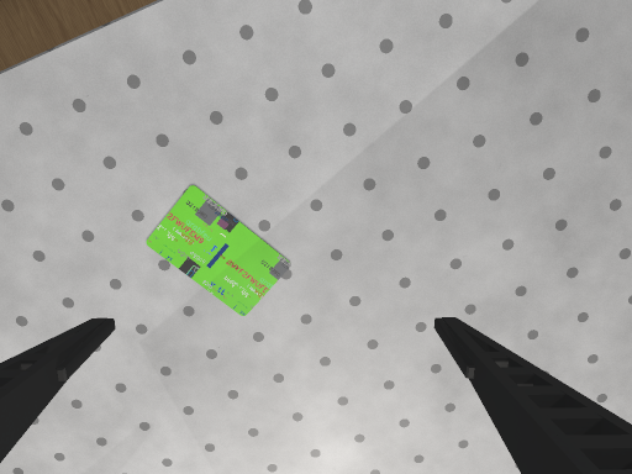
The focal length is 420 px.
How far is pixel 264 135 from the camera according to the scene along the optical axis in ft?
0.872

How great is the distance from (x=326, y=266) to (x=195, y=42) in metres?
0.163

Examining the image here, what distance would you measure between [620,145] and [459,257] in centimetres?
12.5

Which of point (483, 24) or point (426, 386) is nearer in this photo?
point (483, 24)

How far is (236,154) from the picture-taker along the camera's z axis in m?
0.269

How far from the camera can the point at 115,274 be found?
290 millimetres

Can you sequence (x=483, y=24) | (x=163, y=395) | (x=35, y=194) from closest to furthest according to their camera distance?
1. (x=483, y=24)
2. (x=35, y=194)
3. (x=163, y=395)

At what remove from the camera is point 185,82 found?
10.08 inches

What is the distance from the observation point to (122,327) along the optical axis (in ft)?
0.988

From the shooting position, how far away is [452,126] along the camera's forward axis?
267 millimetres

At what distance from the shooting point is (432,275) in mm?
295

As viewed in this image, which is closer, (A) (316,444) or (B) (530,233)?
(B) (530,233)

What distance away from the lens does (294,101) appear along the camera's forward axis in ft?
0.855

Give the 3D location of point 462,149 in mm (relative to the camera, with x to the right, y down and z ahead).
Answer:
(95, -57, 271)

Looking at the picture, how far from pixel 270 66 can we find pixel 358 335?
0.634 feet

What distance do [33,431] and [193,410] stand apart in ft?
0.412

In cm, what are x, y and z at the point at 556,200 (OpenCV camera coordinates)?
(16.2, -2.5, 28.2)
